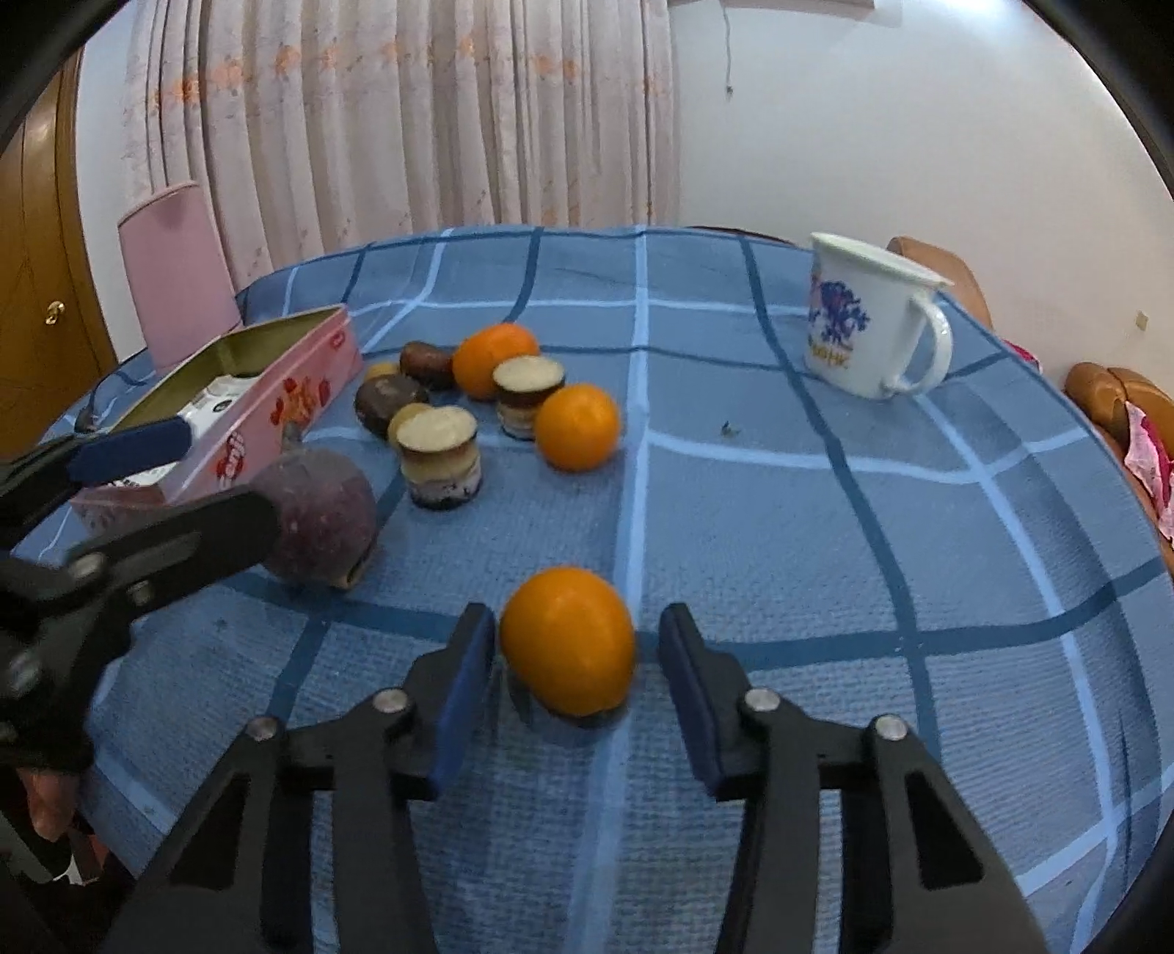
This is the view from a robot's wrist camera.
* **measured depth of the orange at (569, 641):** 100 mm
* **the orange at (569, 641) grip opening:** 39 mm
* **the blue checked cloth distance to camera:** 139 mm
